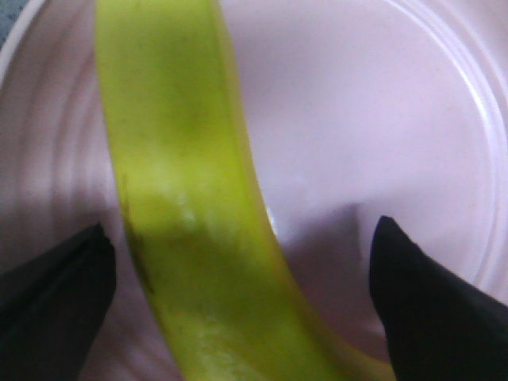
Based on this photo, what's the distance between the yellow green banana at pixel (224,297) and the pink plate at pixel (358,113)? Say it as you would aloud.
Nine centimetres
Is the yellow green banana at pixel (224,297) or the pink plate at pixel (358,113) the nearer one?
The yellow green banana
